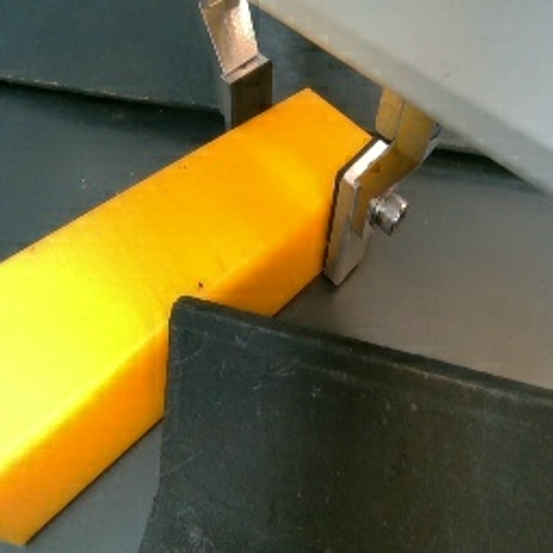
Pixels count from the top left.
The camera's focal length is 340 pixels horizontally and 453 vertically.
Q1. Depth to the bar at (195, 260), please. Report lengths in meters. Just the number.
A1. 0.099

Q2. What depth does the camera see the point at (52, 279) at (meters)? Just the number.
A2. 0.097

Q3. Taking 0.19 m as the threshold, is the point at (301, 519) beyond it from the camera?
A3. no

